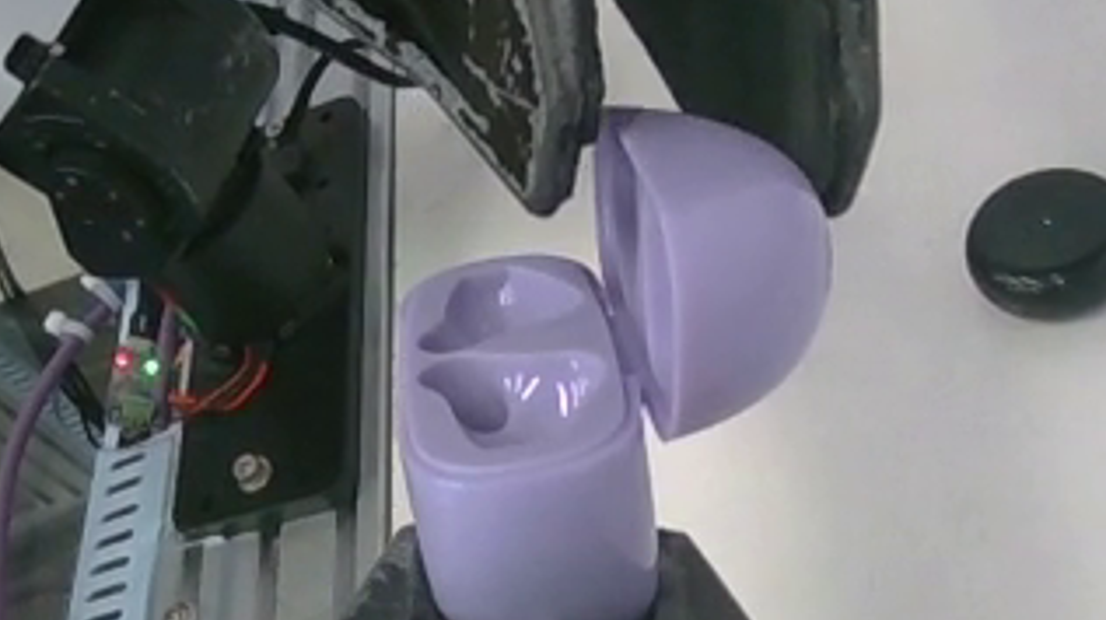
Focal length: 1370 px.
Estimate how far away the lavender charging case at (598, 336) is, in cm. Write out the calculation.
Actual size: about 4.8 cm
Opposite edges: (442, 608), (720, 126)
Size in pixels = sqrt((720 - 442)^2 + (608 - 126)^2) = 556 px
Depth = focal length * actual size / size in pixels = 1370 * 4.8 / 556 = 11.8 cm
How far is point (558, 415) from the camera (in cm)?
11.0
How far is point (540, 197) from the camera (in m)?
0.12
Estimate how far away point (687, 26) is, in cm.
14.9
